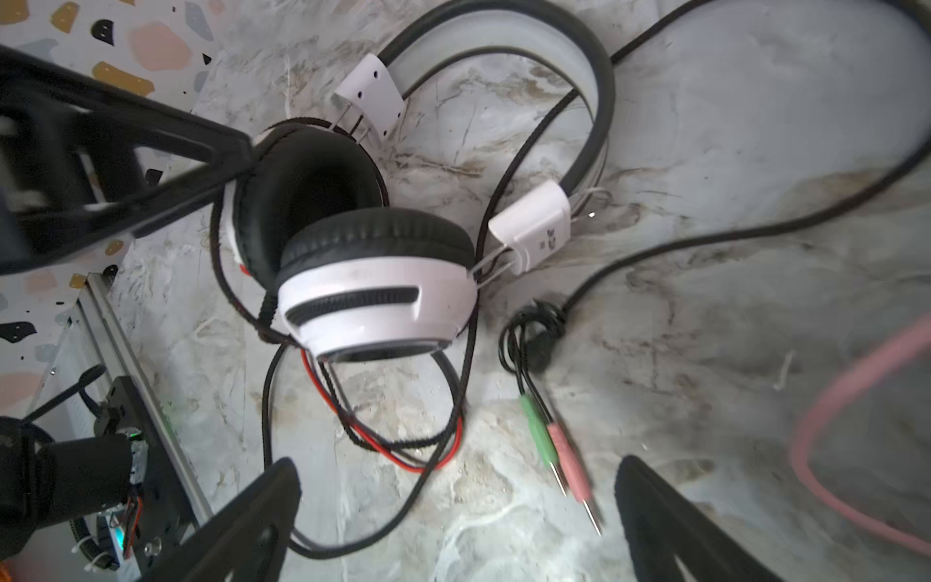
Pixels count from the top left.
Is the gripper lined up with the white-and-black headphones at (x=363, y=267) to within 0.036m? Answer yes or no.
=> No.
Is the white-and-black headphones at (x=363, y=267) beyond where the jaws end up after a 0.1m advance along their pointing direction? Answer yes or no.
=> No.
